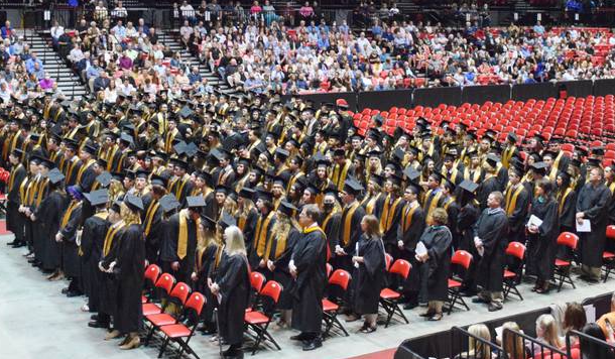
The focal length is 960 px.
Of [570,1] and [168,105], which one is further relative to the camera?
[570,1]

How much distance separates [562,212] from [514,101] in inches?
697

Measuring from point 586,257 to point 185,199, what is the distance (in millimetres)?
5723

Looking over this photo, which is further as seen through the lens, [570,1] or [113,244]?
[570,1]

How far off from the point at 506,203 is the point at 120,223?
18.0 feet

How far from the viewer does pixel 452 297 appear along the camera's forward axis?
12.3 metres

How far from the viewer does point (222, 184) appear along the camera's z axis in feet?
45.6

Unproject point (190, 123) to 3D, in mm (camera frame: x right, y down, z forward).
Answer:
(-2393, -1139, 19527)

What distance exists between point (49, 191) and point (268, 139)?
4536mm

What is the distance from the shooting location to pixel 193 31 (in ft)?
104

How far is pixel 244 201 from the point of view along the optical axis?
12061 millimetres

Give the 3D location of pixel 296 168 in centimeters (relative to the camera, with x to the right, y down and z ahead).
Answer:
(-17, -17, 1529)

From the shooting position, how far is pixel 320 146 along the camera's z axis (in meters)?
17.6

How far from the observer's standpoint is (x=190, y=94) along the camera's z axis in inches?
955

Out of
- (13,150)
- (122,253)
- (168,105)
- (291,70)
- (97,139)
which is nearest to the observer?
(122,253)

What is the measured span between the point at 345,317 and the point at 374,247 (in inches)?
47.2

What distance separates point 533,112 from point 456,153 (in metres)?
10.1

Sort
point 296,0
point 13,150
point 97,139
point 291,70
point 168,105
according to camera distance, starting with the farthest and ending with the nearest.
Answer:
point 296,0, point 291,70, point 168,105, point 97,139, point 13,150

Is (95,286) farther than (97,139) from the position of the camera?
No

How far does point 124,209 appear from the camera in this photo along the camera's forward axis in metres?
10.7

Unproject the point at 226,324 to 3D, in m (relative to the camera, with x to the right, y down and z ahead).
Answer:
(-0.86, 1.53, 10.10)

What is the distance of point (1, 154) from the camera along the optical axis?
1847 centimetres

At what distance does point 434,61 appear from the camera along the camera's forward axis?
33.2m
